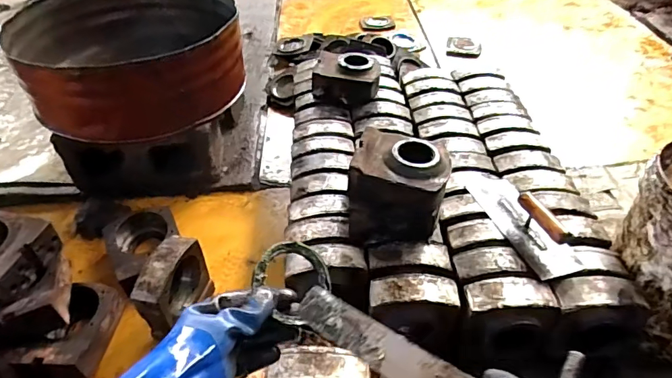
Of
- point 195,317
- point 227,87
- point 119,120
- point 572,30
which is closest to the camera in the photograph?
point 195,317

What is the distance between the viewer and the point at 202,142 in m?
1.116

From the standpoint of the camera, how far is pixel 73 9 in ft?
3.848

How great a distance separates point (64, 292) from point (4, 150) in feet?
2.197

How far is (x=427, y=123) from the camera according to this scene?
1.149 m

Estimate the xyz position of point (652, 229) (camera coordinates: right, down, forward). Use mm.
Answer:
(529, 68, 754)

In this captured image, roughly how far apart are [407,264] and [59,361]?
645 mm

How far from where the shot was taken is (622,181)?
117.0 centimetres

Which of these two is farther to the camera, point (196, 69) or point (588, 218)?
point (196, 69)

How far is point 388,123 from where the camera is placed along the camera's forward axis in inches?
44.77

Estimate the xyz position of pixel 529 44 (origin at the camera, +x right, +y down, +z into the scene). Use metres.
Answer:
(0.732, -0.544, 1.703)

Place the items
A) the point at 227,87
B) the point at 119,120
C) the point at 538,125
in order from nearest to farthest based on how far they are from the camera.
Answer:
the point at 119,120
the point at 227,87
the point at 538,125

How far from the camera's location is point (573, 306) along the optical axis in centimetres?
75.8

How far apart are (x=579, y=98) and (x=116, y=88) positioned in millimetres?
1384

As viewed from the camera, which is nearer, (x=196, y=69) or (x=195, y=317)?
(x=195, y=317)

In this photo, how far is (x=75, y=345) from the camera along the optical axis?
2.707 feet

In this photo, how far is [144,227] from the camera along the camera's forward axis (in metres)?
1.059

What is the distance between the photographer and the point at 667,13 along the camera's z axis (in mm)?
1845

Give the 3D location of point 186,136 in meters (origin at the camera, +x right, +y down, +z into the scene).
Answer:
(-0.362, -0.128, 1.094)

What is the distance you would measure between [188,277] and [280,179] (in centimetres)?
40.1

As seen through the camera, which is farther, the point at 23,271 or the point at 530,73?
the point at 530,73

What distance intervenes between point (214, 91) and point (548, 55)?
1.220m

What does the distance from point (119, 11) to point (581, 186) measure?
1.338 meters
